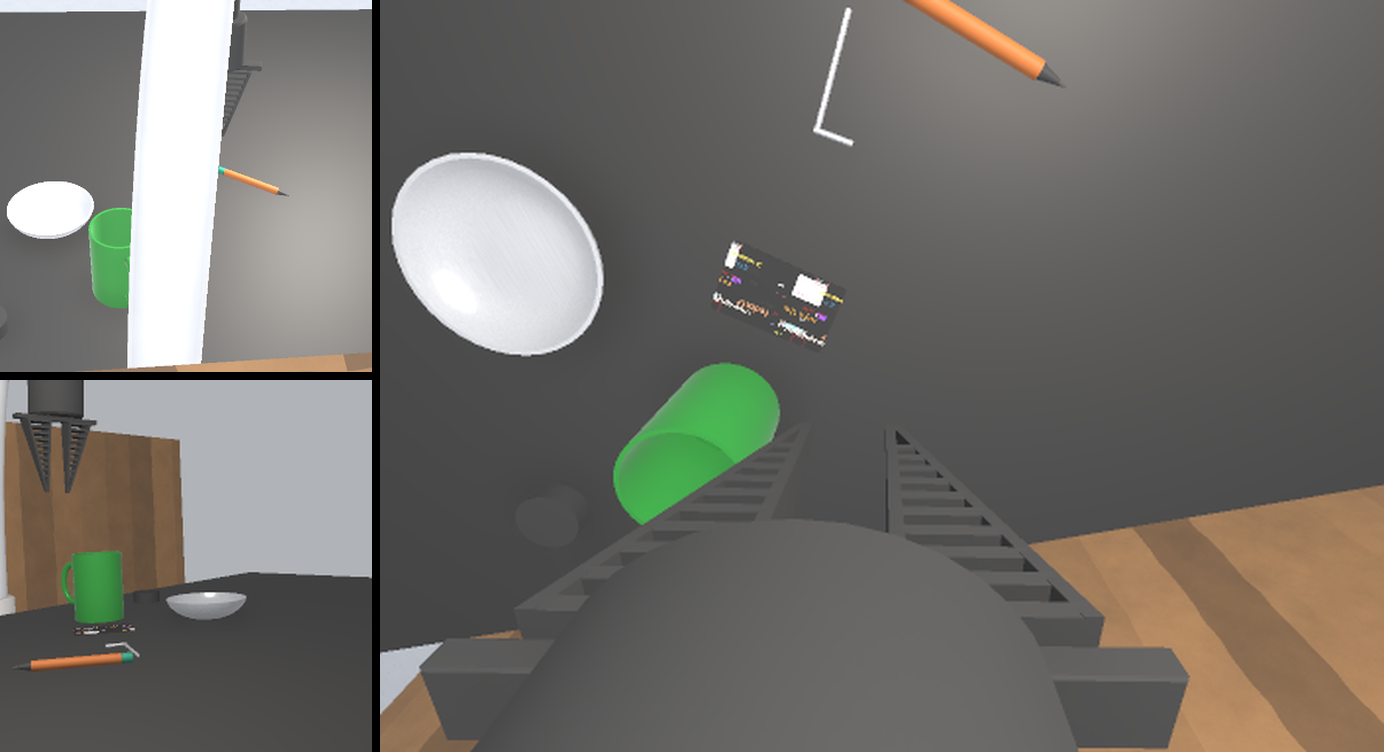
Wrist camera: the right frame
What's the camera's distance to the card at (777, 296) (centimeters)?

The card at (777, 296) lies at roughly 35.0 centimeters from the camera.

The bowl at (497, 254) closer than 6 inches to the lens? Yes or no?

no

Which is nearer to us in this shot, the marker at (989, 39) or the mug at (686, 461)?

Comparing the marker at (989, 39) with the mug at (686, 461), the nearer to the camera is the marker.

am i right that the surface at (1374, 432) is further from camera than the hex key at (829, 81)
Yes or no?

yes

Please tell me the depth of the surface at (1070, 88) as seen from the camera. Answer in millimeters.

In this image, the depth of the surface at (1070, 88) is roughly 307 millimeters.

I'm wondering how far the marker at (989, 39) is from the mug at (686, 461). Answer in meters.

The real-world distance between the mug at (686, 461) and the marker at (989, 39) is approximately 0.346 meters.

